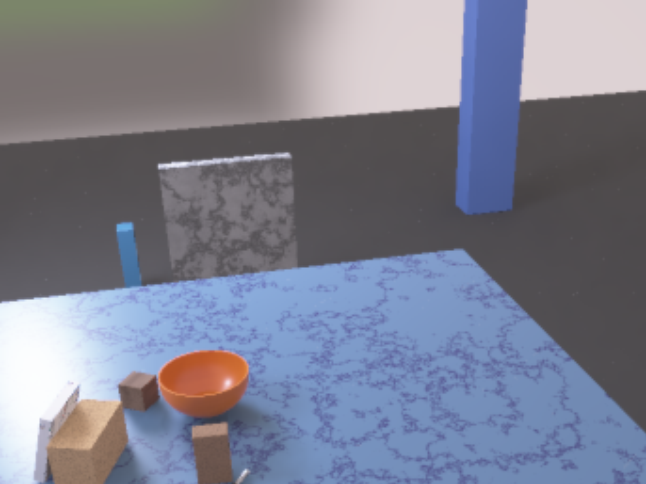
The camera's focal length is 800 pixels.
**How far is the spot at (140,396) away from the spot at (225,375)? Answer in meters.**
about 0.121 m

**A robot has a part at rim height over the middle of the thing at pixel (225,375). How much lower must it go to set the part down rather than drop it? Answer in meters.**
about 0.050 m

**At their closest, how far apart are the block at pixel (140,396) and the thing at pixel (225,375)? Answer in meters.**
about 0.017 m

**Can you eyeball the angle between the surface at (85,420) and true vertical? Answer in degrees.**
about 90°

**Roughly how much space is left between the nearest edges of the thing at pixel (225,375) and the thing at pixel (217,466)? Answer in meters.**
about 0.084 m

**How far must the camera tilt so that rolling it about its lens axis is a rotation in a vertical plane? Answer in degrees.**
about 22°

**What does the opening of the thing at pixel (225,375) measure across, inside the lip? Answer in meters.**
about 0.117 m

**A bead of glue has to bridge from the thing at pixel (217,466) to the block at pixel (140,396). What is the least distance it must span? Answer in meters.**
about 0.166 m

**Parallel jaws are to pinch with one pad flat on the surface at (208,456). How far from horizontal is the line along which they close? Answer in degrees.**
about 0°

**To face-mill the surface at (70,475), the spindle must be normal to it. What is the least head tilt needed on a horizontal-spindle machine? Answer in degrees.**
about 0°

